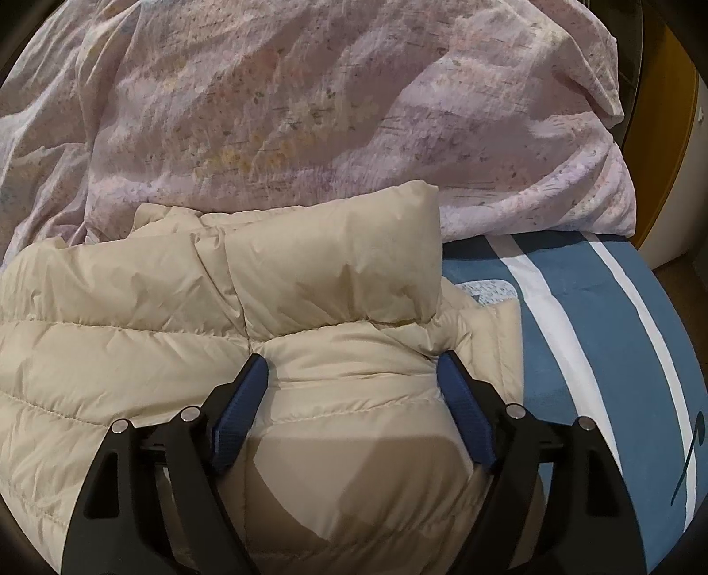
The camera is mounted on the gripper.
Q: distance between the bunched lilac floral duvet at pixel column 310, row 111 and the spot at pixel column 190, row 316? About 11.7 cm
What's the distance to the spot at pixel column 209, row 428 from the camera position? About 6.6 cm
Let me check the distance from the spot at pixel column 209, row 428 to the spot at pixel column 230, row 369. About 4.3 cm
How far is the spot at pixel column 190, row 316 from me, looking through this camera? About 10.7 cm
